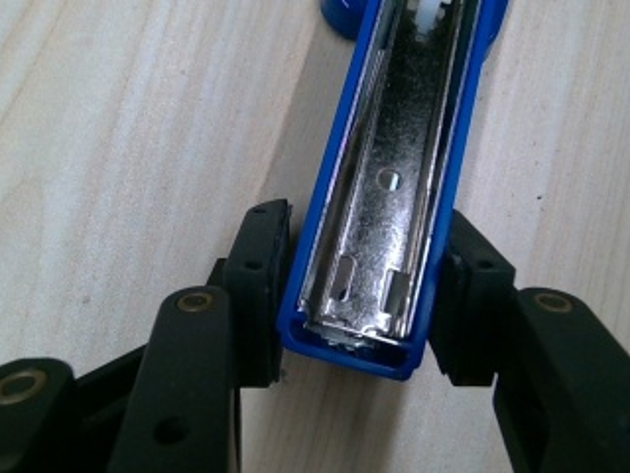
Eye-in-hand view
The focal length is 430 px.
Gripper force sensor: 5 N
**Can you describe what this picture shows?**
A black two-fingered gripper is positioned around the end of a blue stapler with a shiny metal channel, above a pale wood-grain surface.

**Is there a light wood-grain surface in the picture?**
Yes, there is

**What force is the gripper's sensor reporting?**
The gripper's force sensor reports 5 N.

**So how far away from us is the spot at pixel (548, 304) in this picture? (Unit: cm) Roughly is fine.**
7 cm

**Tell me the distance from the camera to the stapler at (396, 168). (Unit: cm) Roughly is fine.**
8 cm

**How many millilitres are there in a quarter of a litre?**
There are 250 millilitres in a quarter of a litre.

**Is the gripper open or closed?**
Partly open, around an object

